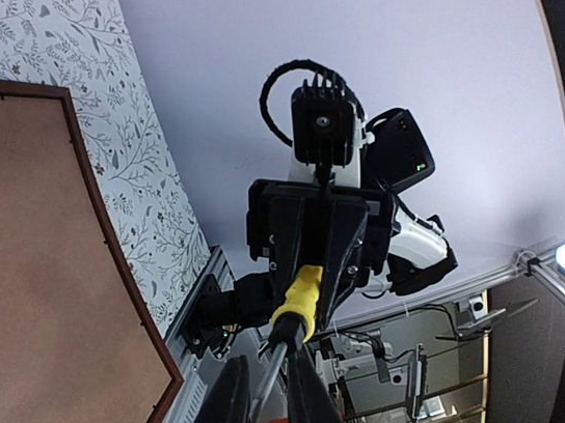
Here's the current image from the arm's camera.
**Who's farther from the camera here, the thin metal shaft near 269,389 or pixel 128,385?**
pixel 128,385

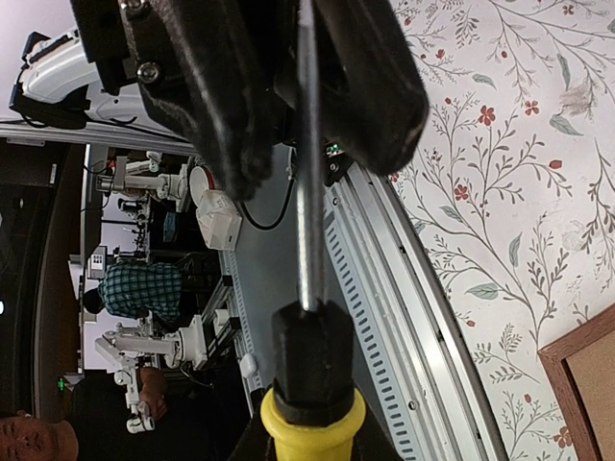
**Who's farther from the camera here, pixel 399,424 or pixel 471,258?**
pixel 399,424

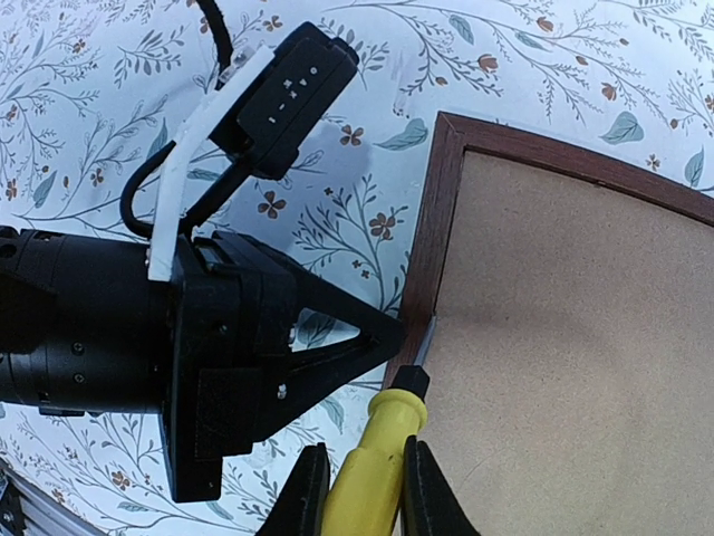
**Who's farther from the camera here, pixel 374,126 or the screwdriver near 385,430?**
pixel 374,126

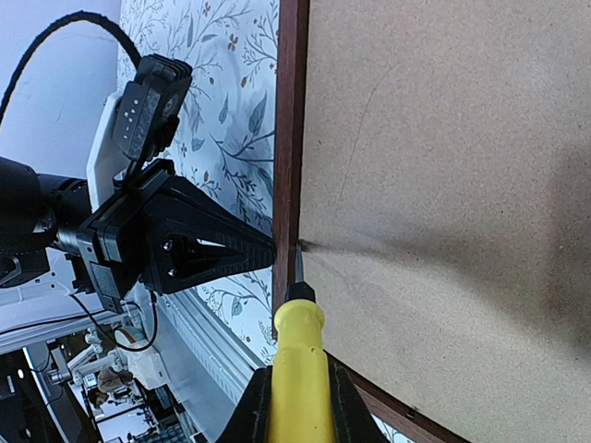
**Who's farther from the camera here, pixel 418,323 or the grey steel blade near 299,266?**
the grey steel blade near 299,266

